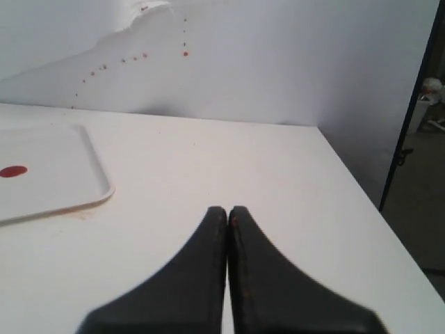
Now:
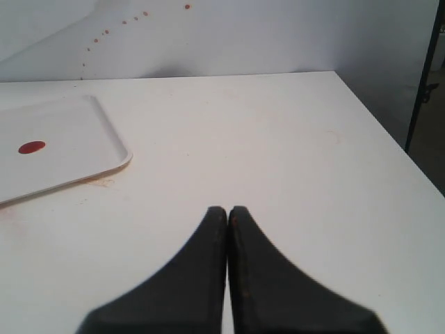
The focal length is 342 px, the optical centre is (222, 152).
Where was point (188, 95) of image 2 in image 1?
[176, 135]
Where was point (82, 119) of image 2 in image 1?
[68, 148]
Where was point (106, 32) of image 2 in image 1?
[104, 67]
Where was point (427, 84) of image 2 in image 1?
[403, 149]
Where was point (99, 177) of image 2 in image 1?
[78, 209]
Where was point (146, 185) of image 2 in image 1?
[125, 222]
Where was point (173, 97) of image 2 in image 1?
[161, 135]
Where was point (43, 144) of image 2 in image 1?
[25, 169]
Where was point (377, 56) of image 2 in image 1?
[358, 118]
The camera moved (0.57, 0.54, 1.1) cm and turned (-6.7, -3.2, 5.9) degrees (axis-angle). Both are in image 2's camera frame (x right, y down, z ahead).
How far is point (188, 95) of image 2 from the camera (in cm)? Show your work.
Same point in image 1: (176, 135)
Lens distortion: small
Corrected for the turn = (176, 135) rotated by (6.7, 3.2, -5.9) degrees = (191, 99)
Disparity in y = 99 − 95 = 4 px, too small to triangulate
Depth by eye ≈ 65.2 cm
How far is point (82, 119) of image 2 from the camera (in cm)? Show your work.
Same point in image 1: (68, 148)
Lens distortion: small
Corrected for the turn = (68, 148) rotated by (6.7, 3.2, -5.9) degrees = (88, 123)
Disparity in x = 88 − 82 = 6 px, too small to triangulate
Depth by eye ≈ 57.2 cm
